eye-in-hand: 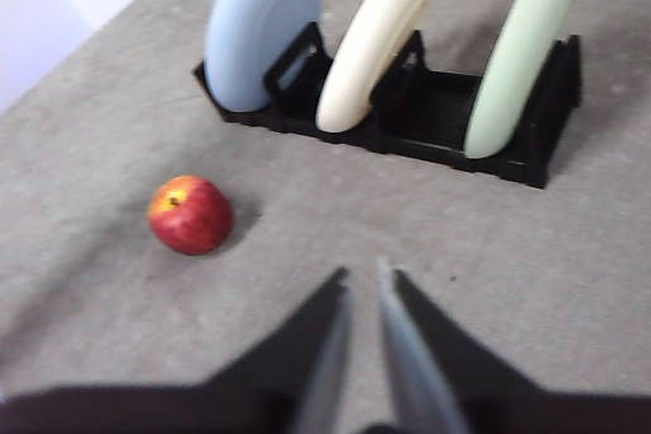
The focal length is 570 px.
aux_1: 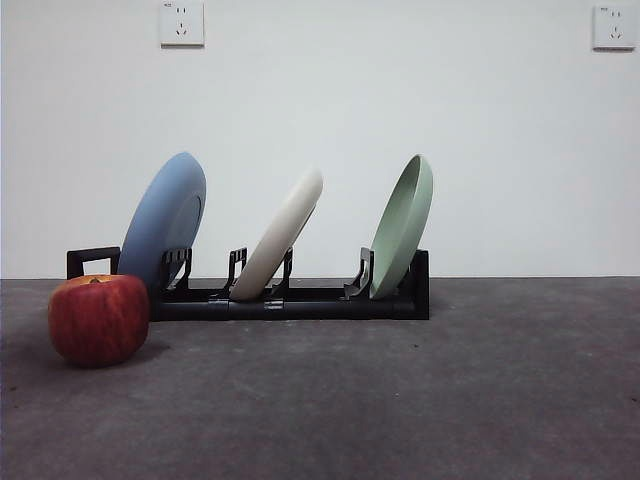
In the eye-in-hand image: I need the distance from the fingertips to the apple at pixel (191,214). 16.6 inches.
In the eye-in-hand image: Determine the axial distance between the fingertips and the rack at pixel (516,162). 13.7 inches.
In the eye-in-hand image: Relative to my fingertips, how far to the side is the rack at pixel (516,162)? 4.9 inches to the right.
